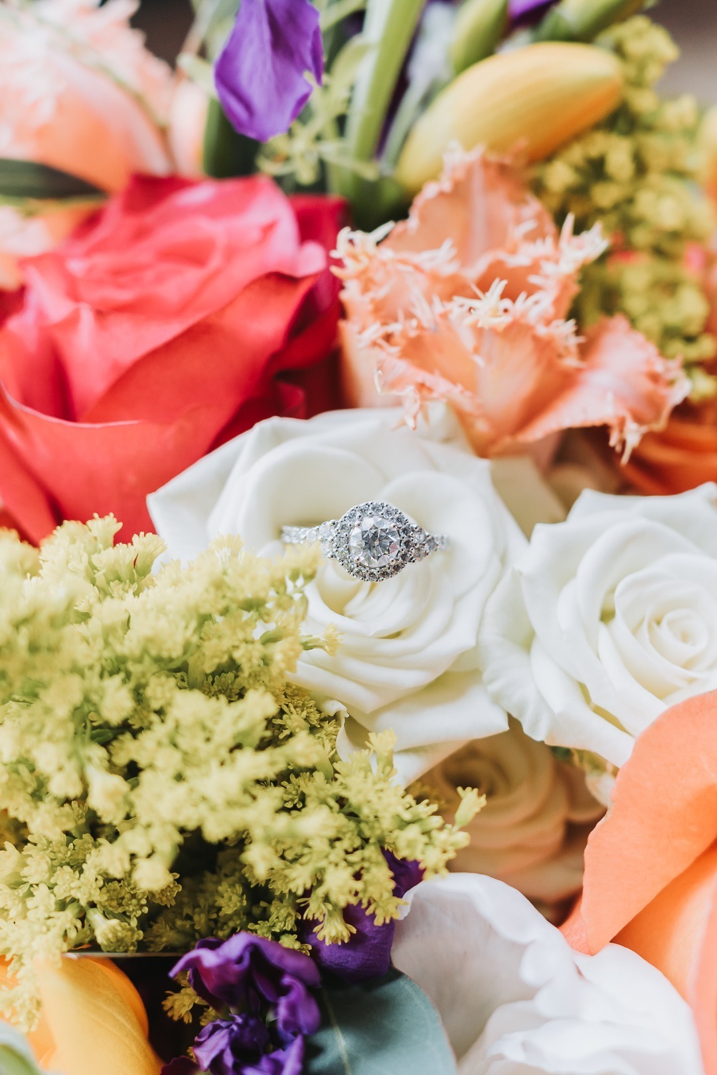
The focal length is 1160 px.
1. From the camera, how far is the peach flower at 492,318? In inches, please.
5.7
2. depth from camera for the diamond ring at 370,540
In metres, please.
0.140
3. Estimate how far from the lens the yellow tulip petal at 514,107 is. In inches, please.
6.7
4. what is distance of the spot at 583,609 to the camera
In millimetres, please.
147
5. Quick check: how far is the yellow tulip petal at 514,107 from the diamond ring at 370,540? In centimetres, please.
7.3
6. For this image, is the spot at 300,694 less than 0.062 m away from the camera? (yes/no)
no
